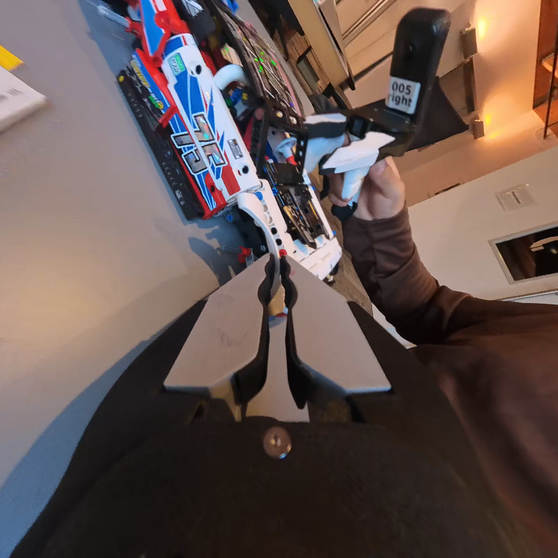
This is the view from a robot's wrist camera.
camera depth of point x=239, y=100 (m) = 0.148
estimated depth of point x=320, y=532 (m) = 0.039
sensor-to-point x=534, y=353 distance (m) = 0.249
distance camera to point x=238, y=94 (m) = 0.146
